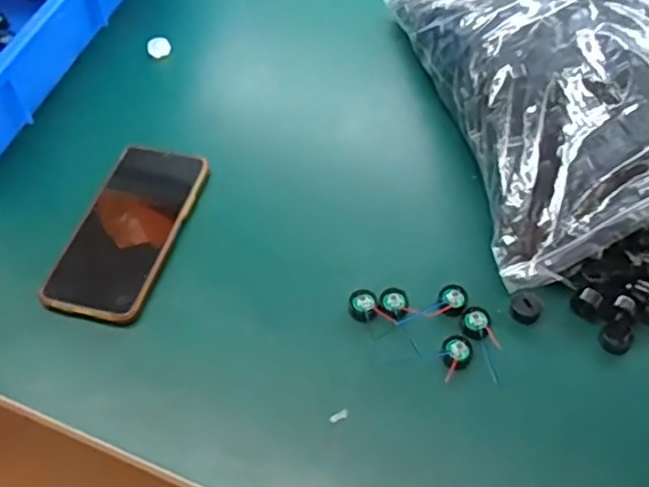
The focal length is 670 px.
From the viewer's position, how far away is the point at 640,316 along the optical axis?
1.551 ft

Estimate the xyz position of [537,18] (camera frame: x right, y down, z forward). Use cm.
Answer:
(16.9, -17.8, 53.8)

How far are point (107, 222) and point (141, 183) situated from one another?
0.141 feet

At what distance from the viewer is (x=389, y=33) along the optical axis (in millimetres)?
672

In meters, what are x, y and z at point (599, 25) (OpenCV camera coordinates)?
(0.213, -0.168, 0.525)

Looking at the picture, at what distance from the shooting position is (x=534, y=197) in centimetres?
49.2

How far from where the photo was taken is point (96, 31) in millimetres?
674

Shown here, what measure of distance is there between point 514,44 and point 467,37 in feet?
0.137

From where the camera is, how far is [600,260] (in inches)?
19.16

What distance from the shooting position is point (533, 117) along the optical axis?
1.659 feet

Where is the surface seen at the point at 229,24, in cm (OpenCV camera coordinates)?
(-9.9, -22.8, 71.1)

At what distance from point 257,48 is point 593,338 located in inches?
17.03

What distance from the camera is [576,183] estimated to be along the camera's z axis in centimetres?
49.2

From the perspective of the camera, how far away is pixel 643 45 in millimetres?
511

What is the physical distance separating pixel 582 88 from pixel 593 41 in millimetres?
41

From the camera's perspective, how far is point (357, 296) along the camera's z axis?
0.486 metres
